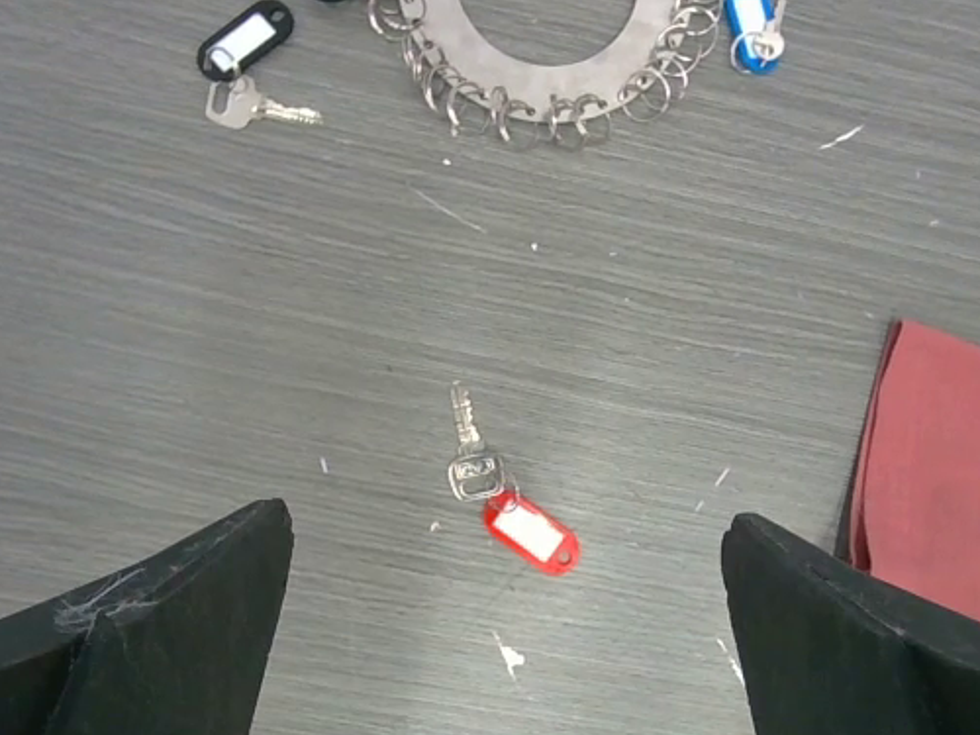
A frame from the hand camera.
Q: How big is the gap between the gripper tips and the red key located at 512,518 (cm)?
A: 19.9
Q: How far away from the fingertips is the blue-tagged key located at 753,18 (cm)?
A: 32.1
